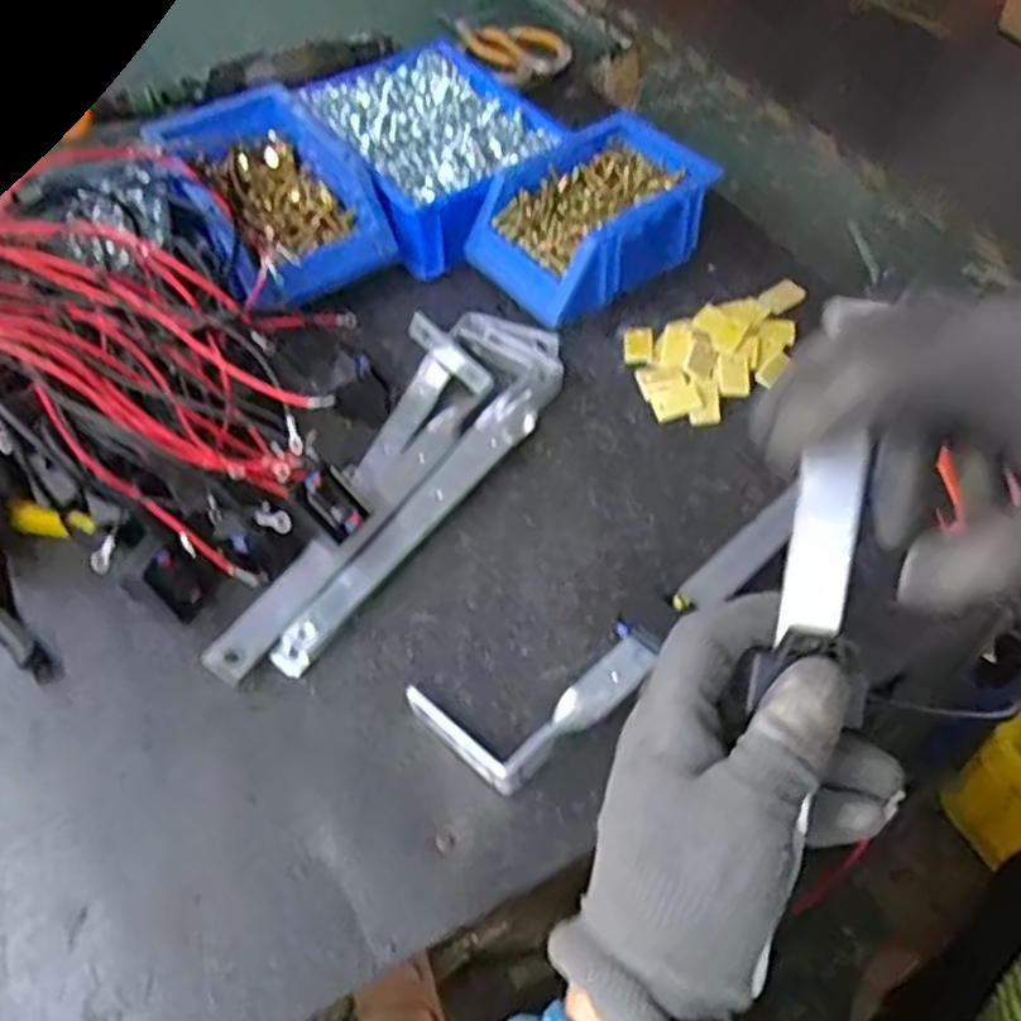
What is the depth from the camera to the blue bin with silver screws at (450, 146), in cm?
69.3
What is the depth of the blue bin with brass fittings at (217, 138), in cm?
64.2
